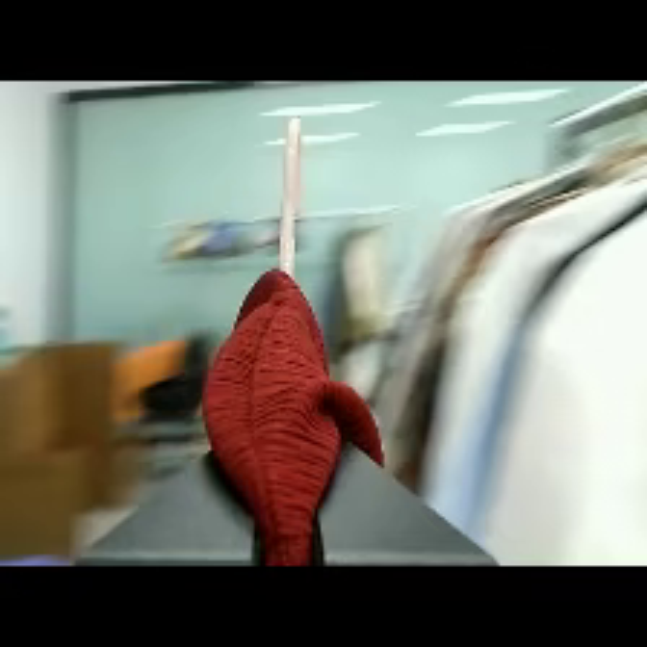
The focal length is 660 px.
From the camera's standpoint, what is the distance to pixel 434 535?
15.2 cm

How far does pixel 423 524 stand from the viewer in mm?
158

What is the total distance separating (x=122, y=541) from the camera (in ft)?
0.50

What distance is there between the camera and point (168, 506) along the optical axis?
16.8cm
